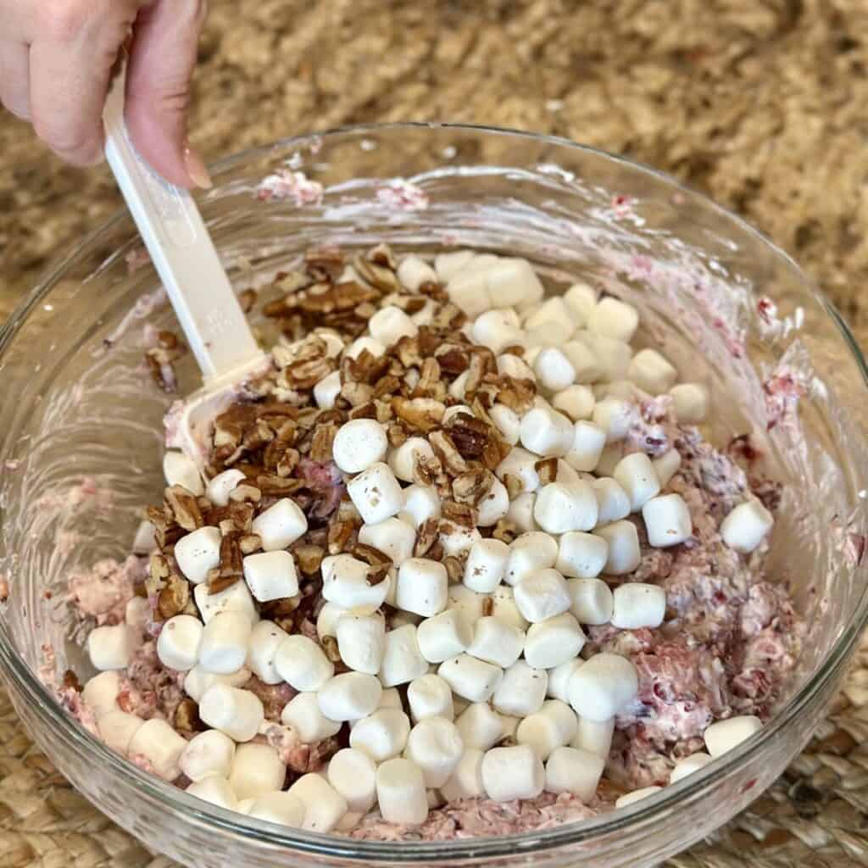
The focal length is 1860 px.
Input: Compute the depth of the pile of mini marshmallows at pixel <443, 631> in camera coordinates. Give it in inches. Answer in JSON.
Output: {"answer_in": 17.8}
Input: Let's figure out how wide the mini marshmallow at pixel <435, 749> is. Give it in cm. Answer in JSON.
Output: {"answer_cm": 1.4}
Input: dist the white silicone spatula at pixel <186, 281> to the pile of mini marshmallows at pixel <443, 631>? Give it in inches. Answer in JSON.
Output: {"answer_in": 5.0}
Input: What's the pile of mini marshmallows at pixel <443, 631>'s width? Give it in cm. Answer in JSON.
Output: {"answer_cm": 15.6}
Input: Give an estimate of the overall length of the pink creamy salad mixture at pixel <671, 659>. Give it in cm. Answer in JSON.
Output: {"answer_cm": 18.6}
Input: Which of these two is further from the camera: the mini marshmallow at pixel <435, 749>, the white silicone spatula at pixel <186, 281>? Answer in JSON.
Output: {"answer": "white silicone spatula"}
